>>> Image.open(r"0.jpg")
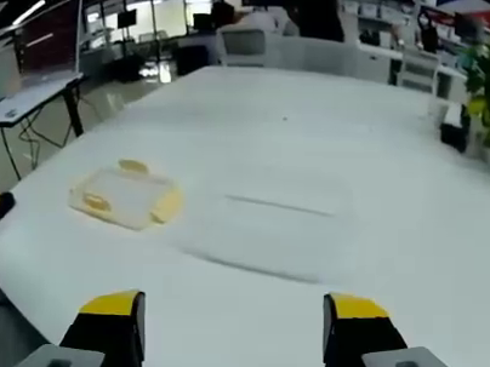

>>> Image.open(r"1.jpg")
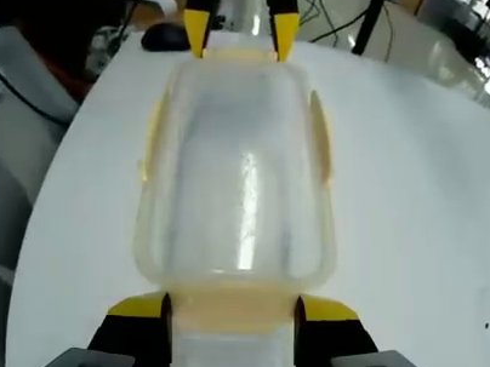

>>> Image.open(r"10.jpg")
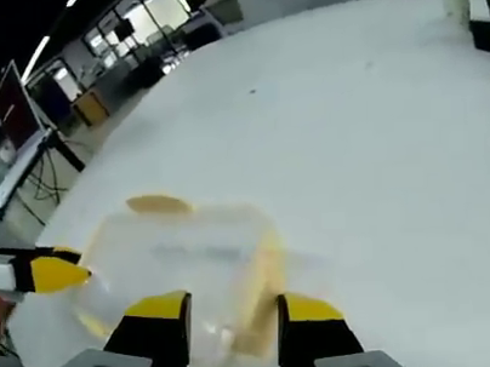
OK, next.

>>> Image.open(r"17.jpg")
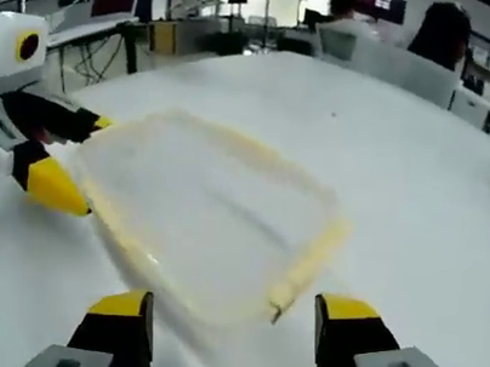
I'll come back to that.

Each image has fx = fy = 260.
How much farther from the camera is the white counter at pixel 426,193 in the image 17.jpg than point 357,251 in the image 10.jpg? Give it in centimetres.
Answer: 9.3 centimetres
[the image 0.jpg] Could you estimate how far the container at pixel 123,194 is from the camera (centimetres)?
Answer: approx. 37.0 centimetres
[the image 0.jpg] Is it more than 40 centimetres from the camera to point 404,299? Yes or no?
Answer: no
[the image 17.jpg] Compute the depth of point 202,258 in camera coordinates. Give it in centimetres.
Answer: approx. 18.1 centimetres
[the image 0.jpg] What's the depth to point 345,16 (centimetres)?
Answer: approx. 230.4 centimetres
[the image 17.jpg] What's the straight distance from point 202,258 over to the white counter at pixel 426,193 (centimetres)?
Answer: approx. 28.2 centimetres
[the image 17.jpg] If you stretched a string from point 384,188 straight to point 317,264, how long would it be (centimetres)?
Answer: approx. 14.7 centimetres
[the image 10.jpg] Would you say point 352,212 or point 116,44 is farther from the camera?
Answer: point 116,44
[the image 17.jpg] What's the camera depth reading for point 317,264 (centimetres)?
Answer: approx. 18.4 centimetres
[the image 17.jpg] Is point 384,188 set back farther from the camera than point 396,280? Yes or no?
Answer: yes
